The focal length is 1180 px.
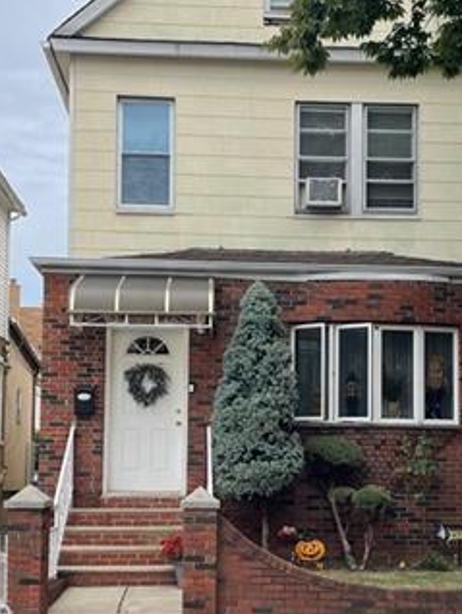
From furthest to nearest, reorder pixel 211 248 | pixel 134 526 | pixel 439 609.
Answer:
pixel 211 248, pixel 134 526, pixel 439 609

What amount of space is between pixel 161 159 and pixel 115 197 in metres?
0.88

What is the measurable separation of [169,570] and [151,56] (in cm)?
757

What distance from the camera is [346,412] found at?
1464 cm

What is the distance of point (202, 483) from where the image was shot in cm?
1456

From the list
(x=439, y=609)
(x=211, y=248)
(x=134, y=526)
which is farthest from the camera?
(x=211, y=248)

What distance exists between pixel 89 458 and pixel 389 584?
14.9ft

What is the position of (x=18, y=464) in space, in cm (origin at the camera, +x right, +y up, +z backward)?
(-477, -355, -2651)

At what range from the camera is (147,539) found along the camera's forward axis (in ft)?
43.9

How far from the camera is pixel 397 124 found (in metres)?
17.0

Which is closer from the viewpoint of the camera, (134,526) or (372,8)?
(372,8)

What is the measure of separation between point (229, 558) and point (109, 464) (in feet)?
16.0

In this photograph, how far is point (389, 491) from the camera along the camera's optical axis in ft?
47.2

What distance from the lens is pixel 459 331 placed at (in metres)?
14.9

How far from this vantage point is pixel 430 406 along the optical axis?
48.4ft

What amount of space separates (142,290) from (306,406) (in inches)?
98.6

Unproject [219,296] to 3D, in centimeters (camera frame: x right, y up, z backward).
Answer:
(-14, 13, -1491)

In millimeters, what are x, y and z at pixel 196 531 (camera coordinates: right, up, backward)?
(-300, -1942, -10067)

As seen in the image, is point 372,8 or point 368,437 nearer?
point 372,8

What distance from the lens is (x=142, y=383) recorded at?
14959mm

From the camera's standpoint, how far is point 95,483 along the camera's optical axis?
48.0ft

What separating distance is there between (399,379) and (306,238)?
282 centimetres
